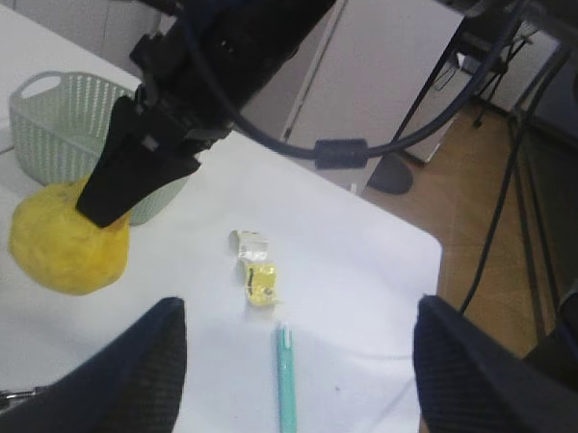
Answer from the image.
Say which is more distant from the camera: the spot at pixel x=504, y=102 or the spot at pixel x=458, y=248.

the spot at pixel x=504, y=102

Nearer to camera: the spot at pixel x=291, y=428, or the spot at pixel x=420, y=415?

the spot at pixel x=291, y=428

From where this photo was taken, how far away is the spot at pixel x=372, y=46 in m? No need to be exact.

1.6 m

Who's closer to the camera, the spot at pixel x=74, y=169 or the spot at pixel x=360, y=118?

the spot at pixel x=74, y=169

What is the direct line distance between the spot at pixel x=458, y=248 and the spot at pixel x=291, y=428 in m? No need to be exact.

1.9 m

